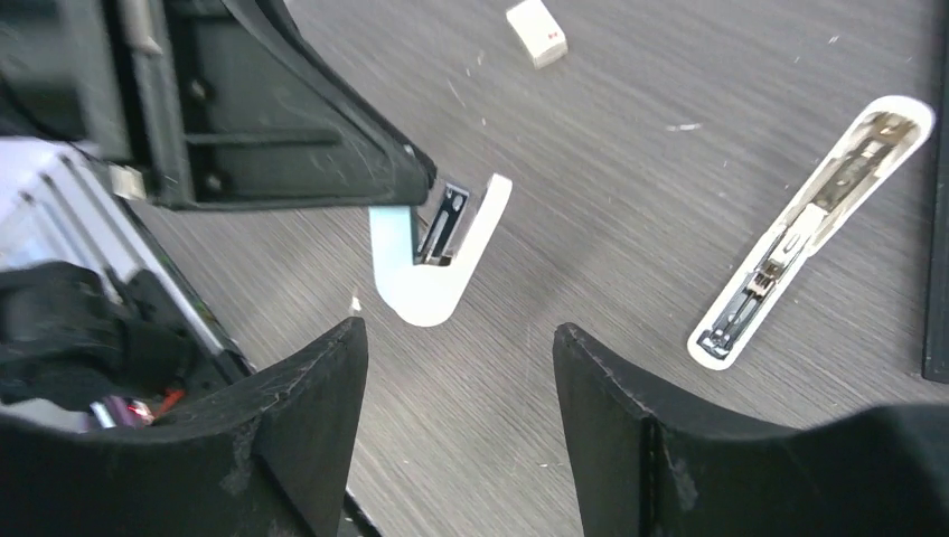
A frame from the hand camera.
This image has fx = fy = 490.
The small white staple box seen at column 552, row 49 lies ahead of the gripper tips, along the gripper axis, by 32 cm.
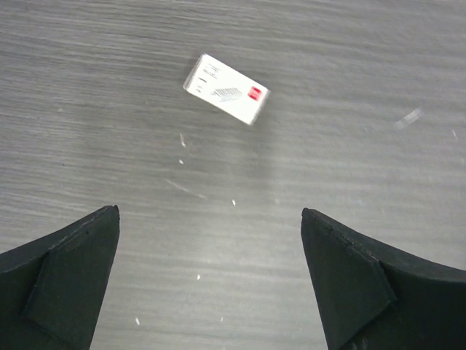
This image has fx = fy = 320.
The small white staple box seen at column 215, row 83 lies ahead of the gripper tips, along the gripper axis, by 12 cm.
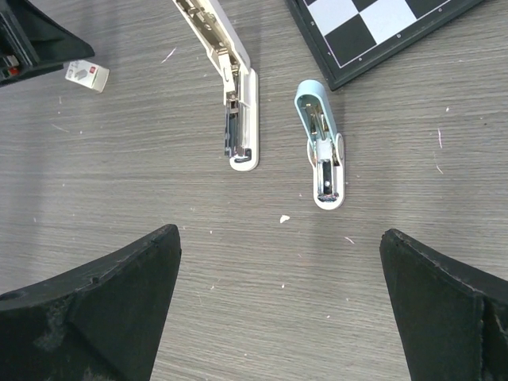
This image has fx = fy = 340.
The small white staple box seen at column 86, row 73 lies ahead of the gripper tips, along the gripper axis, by 32 cm.
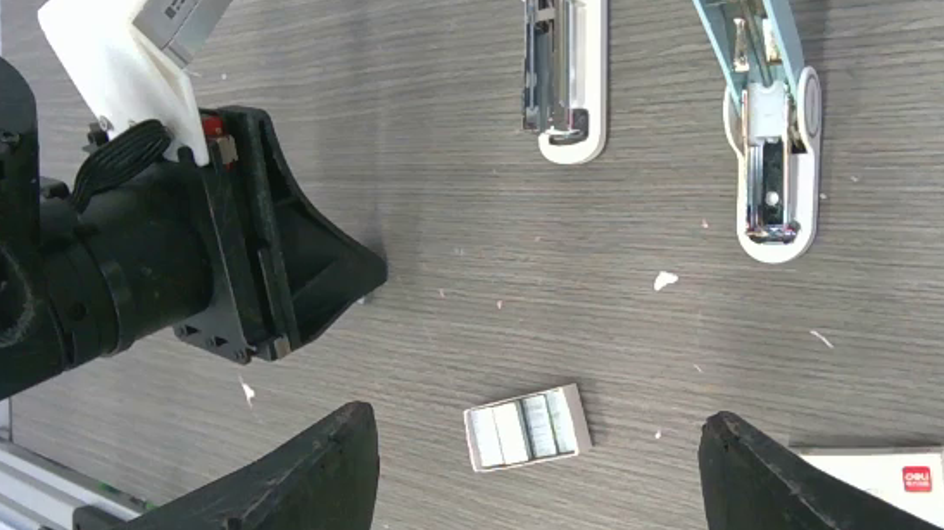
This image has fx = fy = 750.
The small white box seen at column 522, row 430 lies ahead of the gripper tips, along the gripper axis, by 10 cm.
